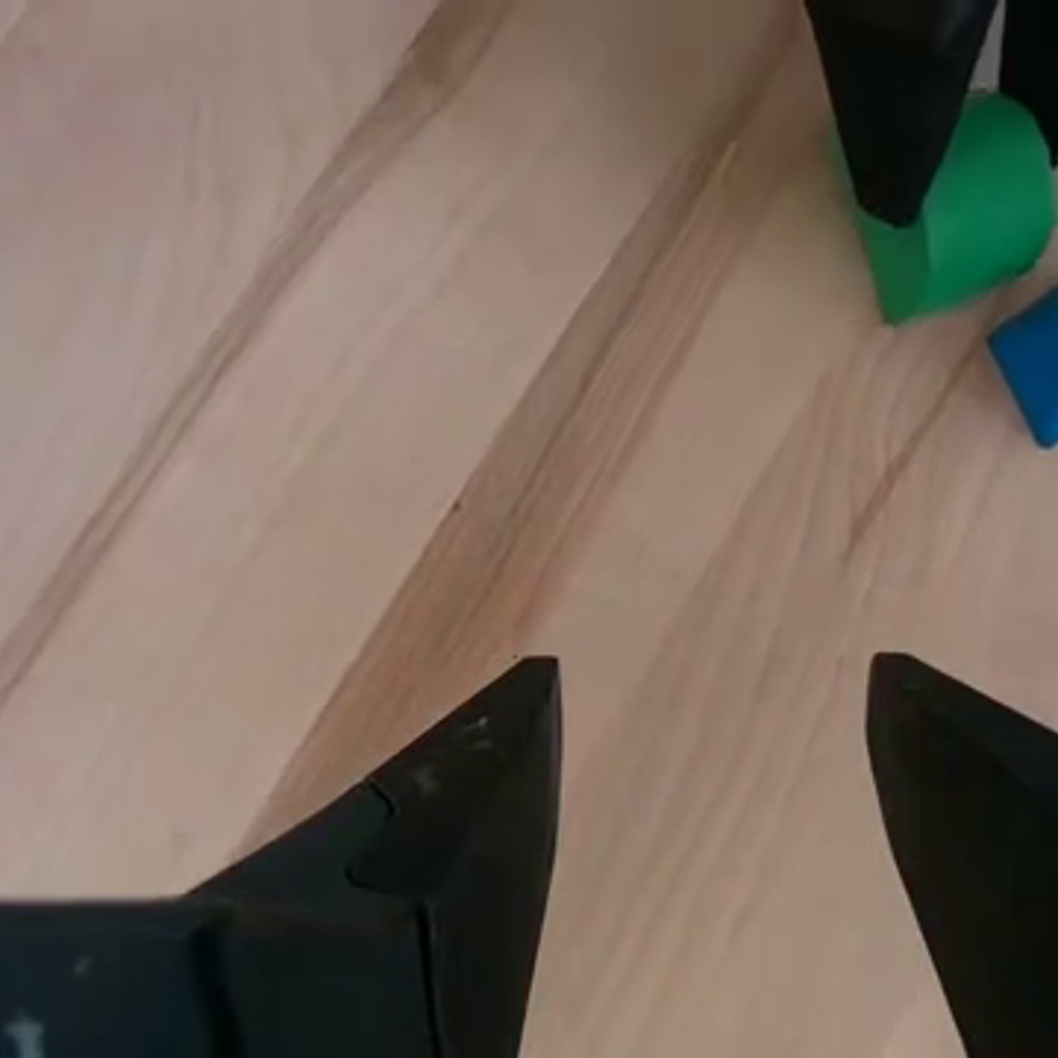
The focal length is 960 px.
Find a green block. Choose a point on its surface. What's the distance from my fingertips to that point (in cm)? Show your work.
Where the fingertips would meet: pixel (707, 705), depth: about 11.0 cm
Green block: pixel (974, 245), depth: about 17.1 cm
Forward = object depth - fingertip depth = 17.1 - 11.0 = 6.1 cm
Right of the fingertips: about 5.4 cm
Down from the fingertips: about -7.2 cm
Total distance = sqrt(forward^2 + right^2 + down^2) = sqrt(6.1^2 + 5.4^2 + (-7.2)^2) = 10.9 cm
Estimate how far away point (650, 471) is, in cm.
17.6
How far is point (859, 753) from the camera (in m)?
0.195
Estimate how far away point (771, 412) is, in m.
0.182
